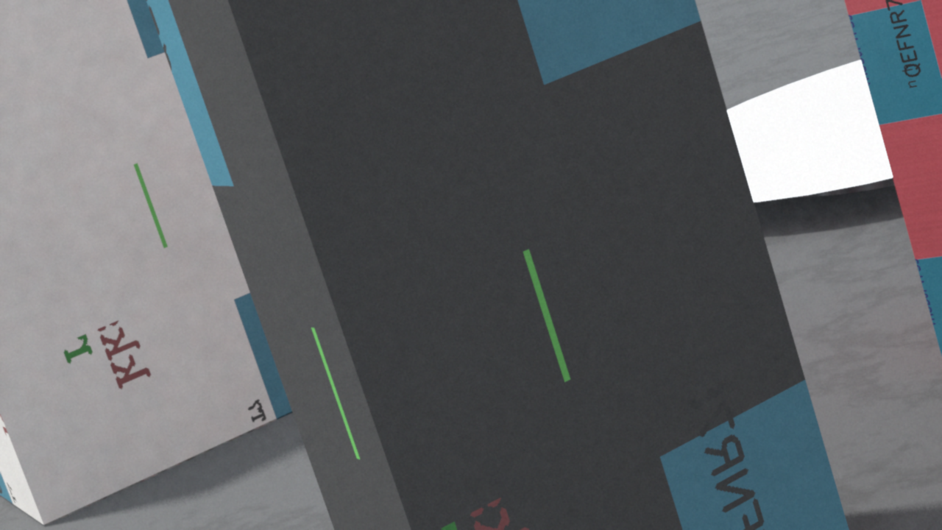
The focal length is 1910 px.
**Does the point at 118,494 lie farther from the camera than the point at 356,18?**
yes

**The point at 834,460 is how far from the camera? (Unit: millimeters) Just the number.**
470

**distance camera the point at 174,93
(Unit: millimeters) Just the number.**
641

